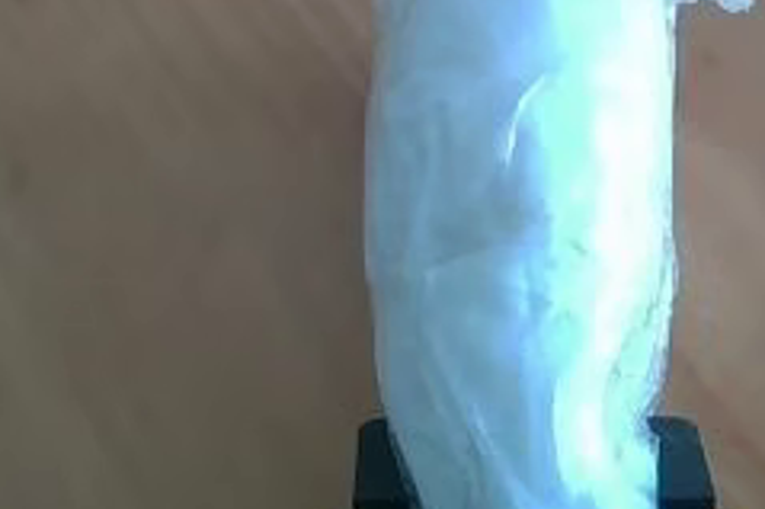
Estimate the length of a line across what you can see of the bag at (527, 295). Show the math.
True size ~ 4.1 cm
Edge pixels: (369, 282), (672, 307)
Apparent size = sqrt((672 - 369)**2 + (307 - 282)**2) = 304 px
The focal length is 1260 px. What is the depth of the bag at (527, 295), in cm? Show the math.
Depth = focal length * true size / apparent size = 1260 * 4.1 / 304 = 17.0 cm
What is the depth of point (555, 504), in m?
0.149
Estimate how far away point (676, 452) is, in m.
0.161
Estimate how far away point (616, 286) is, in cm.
16.1
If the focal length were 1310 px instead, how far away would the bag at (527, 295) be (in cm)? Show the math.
Depth = focal length * true size / apparent size = 1310 * 4.1 / 304 = 17.7 cm
